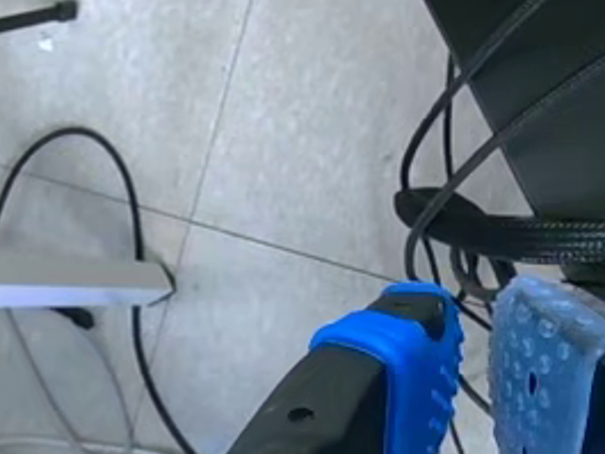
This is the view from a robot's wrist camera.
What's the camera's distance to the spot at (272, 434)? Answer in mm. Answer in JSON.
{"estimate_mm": 86}

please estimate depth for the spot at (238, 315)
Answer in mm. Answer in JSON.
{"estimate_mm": 930}

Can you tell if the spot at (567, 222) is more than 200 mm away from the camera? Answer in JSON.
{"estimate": true}

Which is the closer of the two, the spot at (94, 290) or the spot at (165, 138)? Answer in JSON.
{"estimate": "spot at (94, 290)"}

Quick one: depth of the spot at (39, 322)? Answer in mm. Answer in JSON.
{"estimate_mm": 999}

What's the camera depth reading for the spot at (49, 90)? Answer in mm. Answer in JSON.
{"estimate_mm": 1019}

